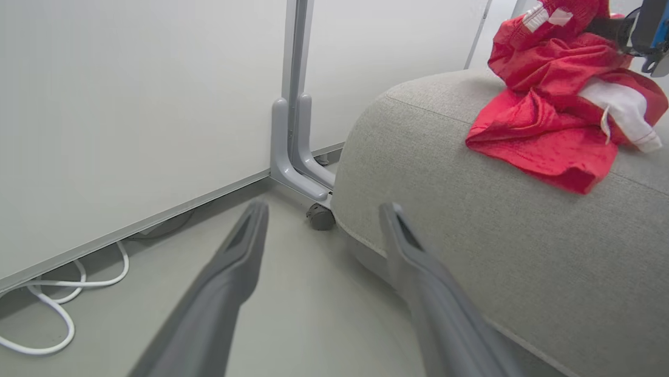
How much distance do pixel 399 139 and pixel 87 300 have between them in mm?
522

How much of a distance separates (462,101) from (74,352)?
1.976 feet

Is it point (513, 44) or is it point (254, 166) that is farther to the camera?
point (254, 166)

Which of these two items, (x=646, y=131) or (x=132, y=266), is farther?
(x=132, y=266)

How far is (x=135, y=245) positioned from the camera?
21.22 inches

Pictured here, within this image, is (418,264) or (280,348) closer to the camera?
(418,264)

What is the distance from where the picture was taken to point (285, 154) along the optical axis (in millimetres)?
690

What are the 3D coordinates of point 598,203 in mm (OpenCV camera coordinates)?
(244, 14, 267)

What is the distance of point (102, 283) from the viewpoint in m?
0.457

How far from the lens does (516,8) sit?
3.895ft

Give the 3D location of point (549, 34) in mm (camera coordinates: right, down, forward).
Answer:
(224, -160, 301)

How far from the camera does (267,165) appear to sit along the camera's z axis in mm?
684

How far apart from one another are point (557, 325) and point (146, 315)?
539 mm

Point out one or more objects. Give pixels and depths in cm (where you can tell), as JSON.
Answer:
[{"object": "small dark caster", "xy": [320, 217], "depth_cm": 64.4}, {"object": "looped white cable", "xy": [36, 338]}, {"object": "grey metal post", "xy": [294, 101], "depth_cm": 66.1}]

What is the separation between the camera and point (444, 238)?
366 millimetres

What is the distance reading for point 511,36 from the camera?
0.321 meters

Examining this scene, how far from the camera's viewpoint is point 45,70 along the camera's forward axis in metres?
0.313

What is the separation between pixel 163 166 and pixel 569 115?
55.2cm
